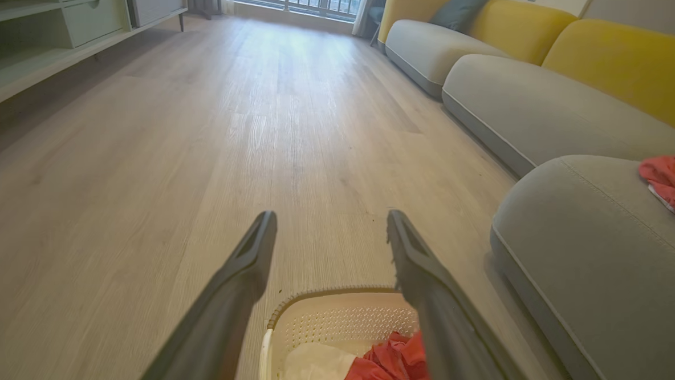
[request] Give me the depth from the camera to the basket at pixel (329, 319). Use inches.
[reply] 19.1
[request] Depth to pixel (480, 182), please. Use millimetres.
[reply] 1115
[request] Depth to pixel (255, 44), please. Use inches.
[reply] 88.0
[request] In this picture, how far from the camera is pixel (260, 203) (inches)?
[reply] 32.0
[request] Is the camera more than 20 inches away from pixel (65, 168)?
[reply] Yep
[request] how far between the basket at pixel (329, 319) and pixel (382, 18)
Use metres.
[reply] 3.120
